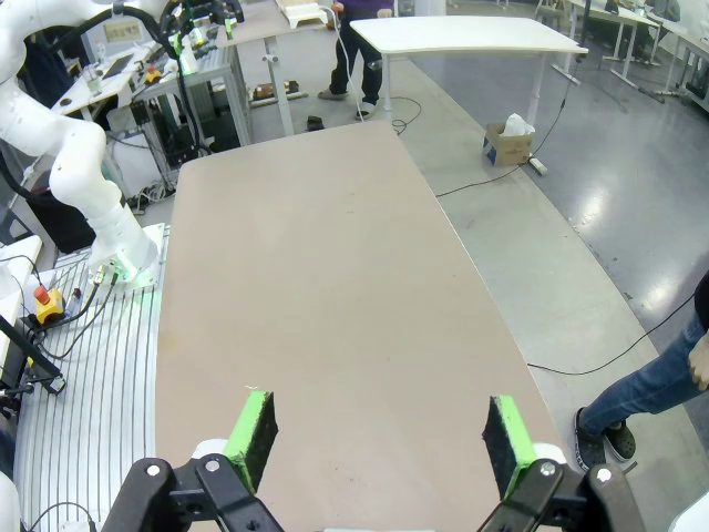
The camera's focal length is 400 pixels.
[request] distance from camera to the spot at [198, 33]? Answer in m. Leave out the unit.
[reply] 2.45
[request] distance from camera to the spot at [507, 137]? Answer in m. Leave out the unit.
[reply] 2.33
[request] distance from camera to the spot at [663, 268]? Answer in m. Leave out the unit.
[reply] 1.83
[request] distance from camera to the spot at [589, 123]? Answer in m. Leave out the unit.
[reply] 2.87
